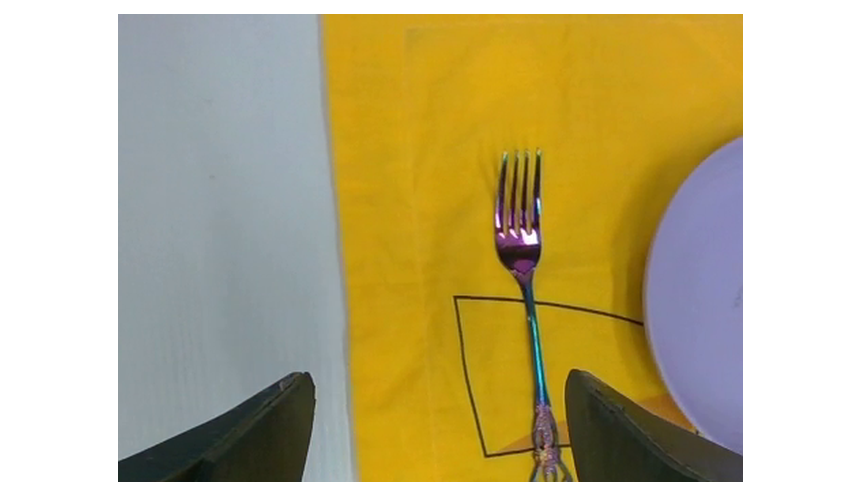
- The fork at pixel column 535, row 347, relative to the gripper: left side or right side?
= right
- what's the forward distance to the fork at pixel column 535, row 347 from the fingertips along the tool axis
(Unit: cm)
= 9.8
